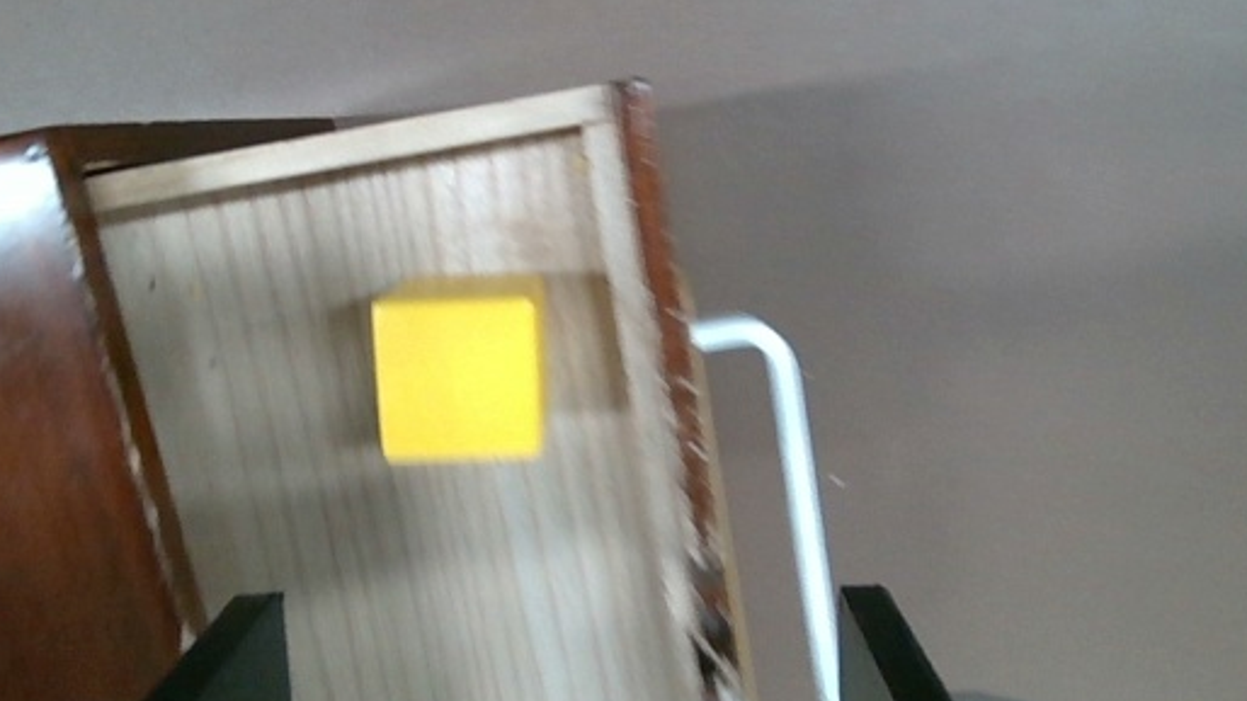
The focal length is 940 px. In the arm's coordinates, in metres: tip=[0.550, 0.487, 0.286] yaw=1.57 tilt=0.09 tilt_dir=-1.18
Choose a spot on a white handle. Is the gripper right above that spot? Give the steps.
White handle: pixel (809, 537)
Spot straight below the gripper: (617, 421)
Error right in the picture ~ 0.076 m
Error up in the picture ~ -0.118 m
Picture right, in the arm's axes = (cos(yaw), sin(yaw)) = (cos(1.57), sin(1.57)) = (0.001, 1.000)
Picture up, in the arm's axes = (-sin(yaw), cos(yaw)) = (-1.000, 0.001)
Move = error right * picture right + error up * picture up = 0.076 * (0.001, 1.000) + (-0.118) * (-1.000, 0.001) = (0.118, 0.076) m
Goal = tip + move = (0.550, 0.487) + (0.118, 0.076) = (0.668, 0.563) m
Length of the move = sqrt(0.118**2 + 0.076**2) = 0.140 m
Lined up (within 0.02 m)? 0.140 >= 0.02, so no
